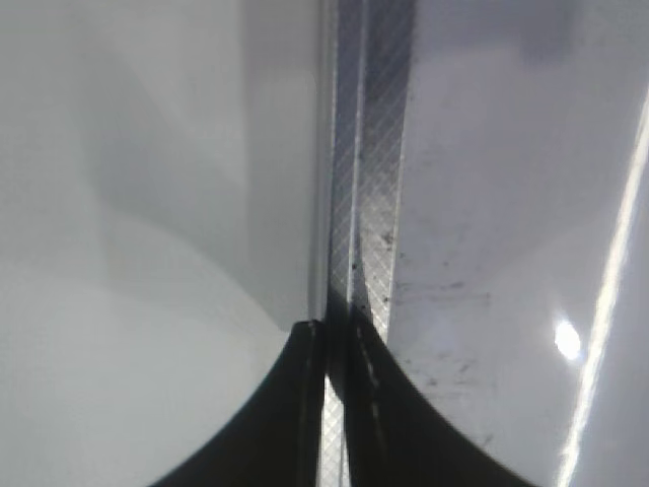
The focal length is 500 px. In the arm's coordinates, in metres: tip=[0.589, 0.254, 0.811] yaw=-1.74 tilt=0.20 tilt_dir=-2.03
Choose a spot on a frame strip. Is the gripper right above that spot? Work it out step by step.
Frame strip: at (370, 152)
Where the gripper would land: (328, 339)
Gap right in the image ≈ 0.009 m
Gap up in the image ≈ 0.048 m
Image right, in the arm's axes = (cos(yaw), sin(yaw)) = (cos(-1.74), sin(-1.74)) = (-0.168, -0.986)
Image up, in the arm's axes = (-sin(yaw), cos(yaw)) = (0.986, -0.168)
Move = gap right × image right + gap up × image up = 0.009 × (-0.168, -0.986) + 0.048 × (0.986, -0.168) = (0.046, -0.017) m
Goal = tip + move = (0.589, 0.254) + (0.046, -0.017) = (0.635, 0.237) m
Length of the move = √(0.046² + (-0.017)²) = 0.049 m
Lined up (within 0.02 m)? 0.049 ≥ 0.02, so no
